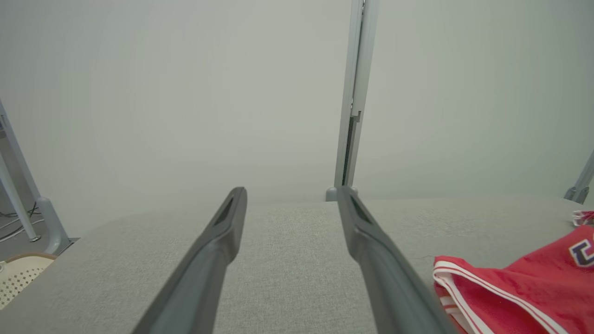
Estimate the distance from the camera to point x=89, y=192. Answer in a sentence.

Its depth is about 72.0cm.

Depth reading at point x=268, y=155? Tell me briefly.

73.4cm.

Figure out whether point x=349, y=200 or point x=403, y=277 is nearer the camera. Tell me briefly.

Point x=403, y=277.

